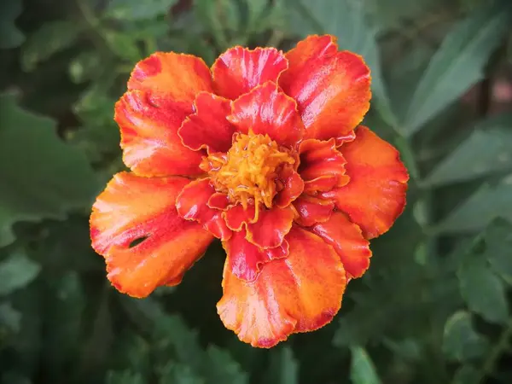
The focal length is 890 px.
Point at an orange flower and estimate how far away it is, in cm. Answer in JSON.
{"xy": [249, 182], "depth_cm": 13.5}
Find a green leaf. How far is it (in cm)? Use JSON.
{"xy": [482, 288], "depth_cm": 17.1}
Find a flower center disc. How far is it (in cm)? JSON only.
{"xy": [247, 169], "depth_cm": 13.4}
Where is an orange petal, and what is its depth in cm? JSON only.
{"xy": [285, 293], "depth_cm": 13.5}
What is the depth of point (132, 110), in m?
0.141
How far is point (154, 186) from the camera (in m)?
0.141
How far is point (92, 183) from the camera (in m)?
0.207
